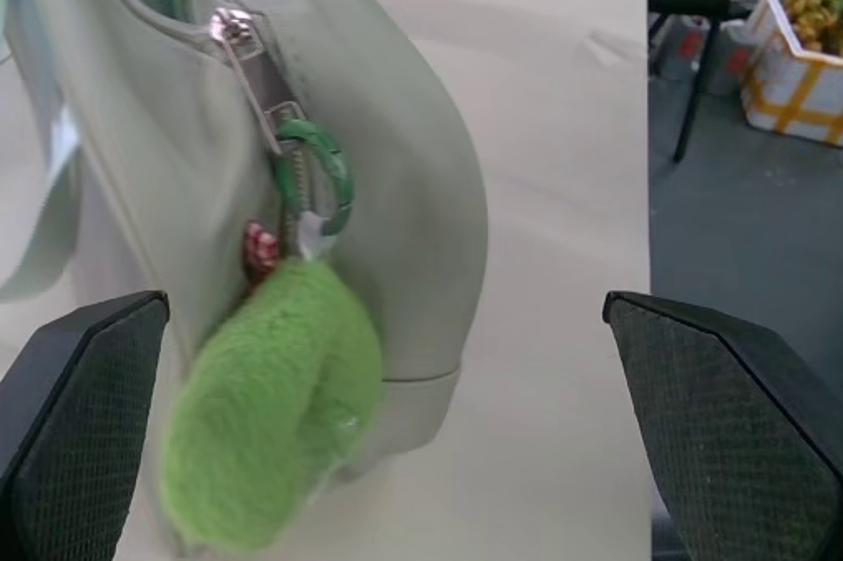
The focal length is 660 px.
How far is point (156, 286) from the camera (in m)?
0.13
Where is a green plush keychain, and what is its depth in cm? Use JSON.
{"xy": [279, 399], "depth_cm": 12.0}
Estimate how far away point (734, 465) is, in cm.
7.1
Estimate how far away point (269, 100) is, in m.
0.13
